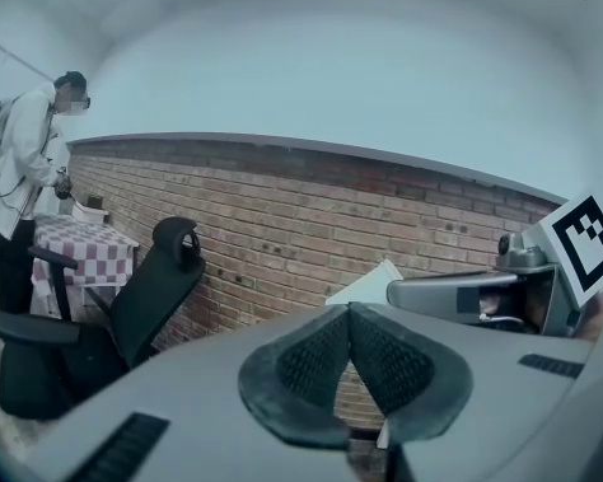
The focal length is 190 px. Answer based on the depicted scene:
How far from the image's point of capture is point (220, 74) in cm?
80.7

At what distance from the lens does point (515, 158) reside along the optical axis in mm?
435

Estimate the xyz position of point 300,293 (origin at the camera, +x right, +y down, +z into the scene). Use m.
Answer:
(-0.006, 0.227, 0.845)

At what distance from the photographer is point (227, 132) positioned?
0.787 metres

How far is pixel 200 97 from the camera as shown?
84.1cm

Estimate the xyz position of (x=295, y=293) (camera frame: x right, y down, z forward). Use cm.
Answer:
(-2.8, 22.8, 85.1)

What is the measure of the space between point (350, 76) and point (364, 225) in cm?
66.0

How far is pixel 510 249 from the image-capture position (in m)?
0.108

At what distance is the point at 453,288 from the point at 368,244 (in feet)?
2.201

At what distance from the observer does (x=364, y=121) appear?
617 mm

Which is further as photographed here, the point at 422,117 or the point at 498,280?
the point at 422,117

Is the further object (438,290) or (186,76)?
(186,76)

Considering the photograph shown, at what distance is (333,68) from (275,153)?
48.3 centimetres

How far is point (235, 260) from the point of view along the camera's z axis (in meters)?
0.928

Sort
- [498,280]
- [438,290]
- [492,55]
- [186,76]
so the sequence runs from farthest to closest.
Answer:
[186,76], [492,55], [438,290], [498,280]

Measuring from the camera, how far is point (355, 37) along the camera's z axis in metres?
0.599

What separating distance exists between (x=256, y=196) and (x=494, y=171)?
1.044 metres

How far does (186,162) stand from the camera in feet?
3.352

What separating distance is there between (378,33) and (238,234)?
1227mm

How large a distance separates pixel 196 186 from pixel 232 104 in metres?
0.464

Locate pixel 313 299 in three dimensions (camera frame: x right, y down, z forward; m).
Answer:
(0.047, 0.254, 0.830)

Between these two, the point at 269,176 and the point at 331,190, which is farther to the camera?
the point at 269,176

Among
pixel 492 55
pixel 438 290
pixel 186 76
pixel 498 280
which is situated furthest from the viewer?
pixel 186 76
